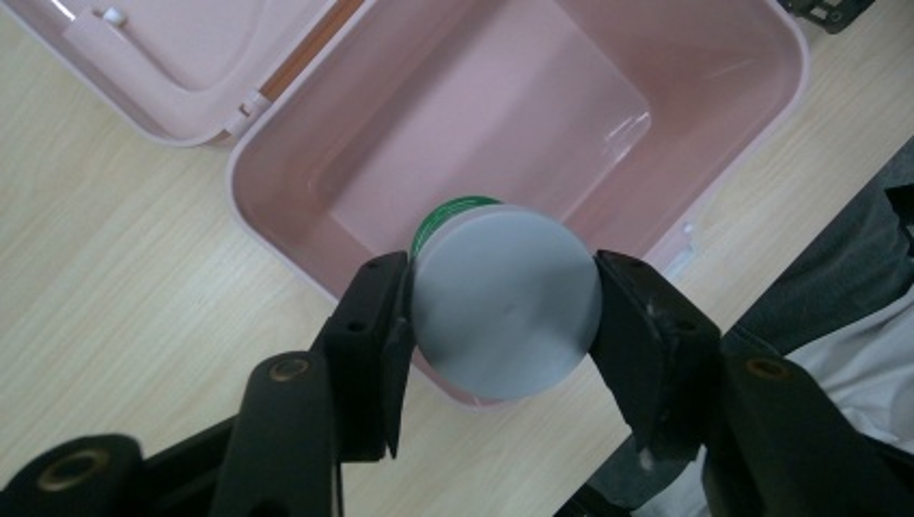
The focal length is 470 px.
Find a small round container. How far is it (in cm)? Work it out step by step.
Pixel: (505, 276)
Opposite edges: (506, 205), (506, 399)
Apparent span = 399 − 205 = 194 px
Actual span ≈ 4.1 cm
Distance = focal length × actual span ÷ apparent span = 470 × 4.1 ÷ 194 = 9.9 cm
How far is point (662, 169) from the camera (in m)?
0.261
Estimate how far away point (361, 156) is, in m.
0.307
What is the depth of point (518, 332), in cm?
9.6
